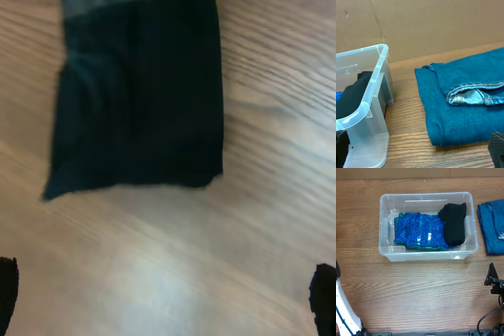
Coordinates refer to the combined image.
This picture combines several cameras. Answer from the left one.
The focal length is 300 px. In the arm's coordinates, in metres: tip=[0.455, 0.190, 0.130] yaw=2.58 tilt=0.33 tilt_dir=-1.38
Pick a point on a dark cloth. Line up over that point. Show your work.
Dark cloth: pixel (138, 103)
Where the gripper would land: (203, 180)
Gap right in the image ~ -0.045 m
Gap up in the image ~ 0.053 m
Image right, in the arm's axes = (cos(yaw), sin(yaw)) = (cos(2.58), sin(2.58)) = (-0.846, 0.533)
Image up, in the arm's axes = (-sin(yaw), cos(yaw)) = (-0.533, -0.846)
Move = gap right * image right + gap up * image up = -0.045 * (-0.846, 0.533) + 0.053 * (-0.533, -0.846) = (0.010, -0.069) m
New position = tip + move = (0.455, 0.190) + (0.010, -0.069) = (0.465, 0.121) m
Length of the move = sqrt(0.010**2 + (-0.069)**2) = 0.070 m
Lined up before moving (within 0.02 m)? 0.070 >= 0.02, so no
